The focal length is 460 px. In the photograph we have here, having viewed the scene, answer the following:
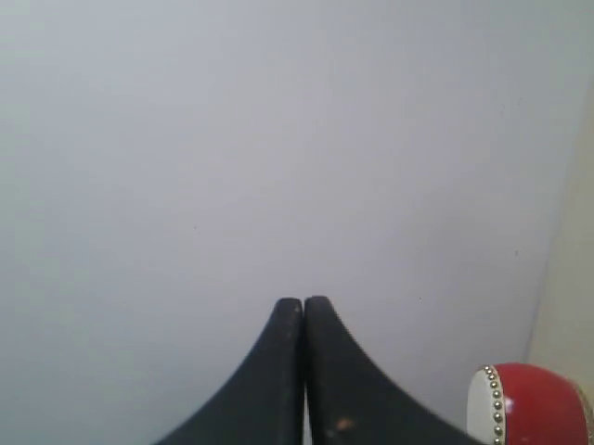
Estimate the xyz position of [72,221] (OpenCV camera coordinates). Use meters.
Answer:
(-0.312, 0.022, 0.646)

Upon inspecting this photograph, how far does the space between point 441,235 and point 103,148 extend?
480mm

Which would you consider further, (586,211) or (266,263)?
(266,263)

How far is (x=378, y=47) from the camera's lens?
1.943ft

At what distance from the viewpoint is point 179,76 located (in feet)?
1.954

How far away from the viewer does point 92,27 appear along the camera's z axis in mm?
587

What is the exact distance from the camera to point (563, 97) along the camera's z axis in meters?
0.593

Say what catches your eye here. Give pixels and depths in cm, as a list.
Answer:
- drum (529, 403): 48.8 cm

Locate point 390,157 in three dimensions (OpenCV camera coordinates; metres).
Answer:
(0.129, -0.066, 0.624)

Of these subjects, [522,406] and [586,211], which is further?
[586,211]

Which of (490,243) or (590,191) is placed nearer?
(590,191)

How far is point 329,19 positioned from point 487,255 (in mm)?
387

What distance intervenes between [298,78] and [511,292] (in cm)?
42.6

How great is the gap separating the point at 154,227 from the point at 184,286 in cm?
9.4

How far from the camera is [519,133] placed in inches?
23.93

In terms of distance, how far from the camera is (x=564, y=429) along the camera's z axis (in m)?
0.474

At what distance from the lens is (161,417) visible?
713 millimetres

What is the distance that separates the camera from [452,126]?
61.1cm
